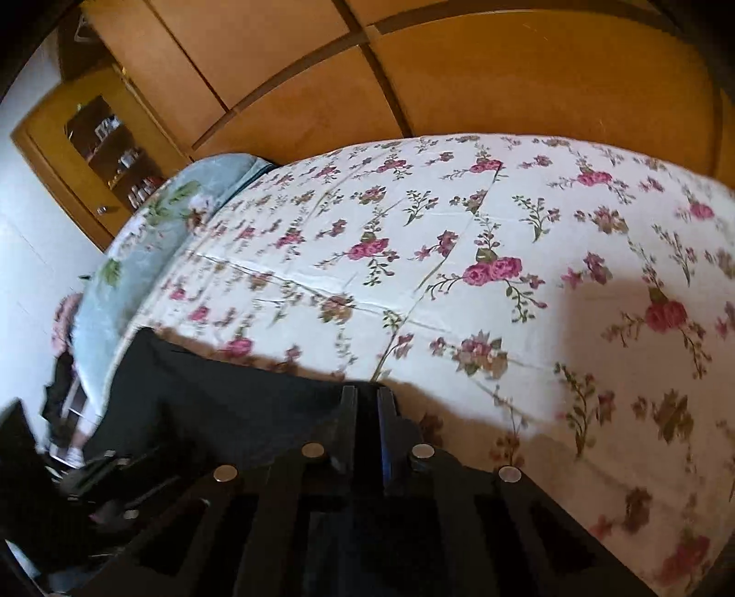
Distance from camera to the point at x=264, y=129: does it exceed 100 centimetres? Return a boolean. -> False
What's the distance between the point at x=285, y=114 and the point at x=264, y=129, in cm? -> 8.1
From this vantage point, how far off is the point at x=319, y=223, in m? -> 0.226
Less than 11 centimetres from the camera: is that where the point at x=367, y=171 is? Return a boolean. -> False
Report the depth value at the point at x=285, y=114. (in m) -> 0.369
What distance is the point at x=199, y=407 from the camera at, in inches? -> 5.8
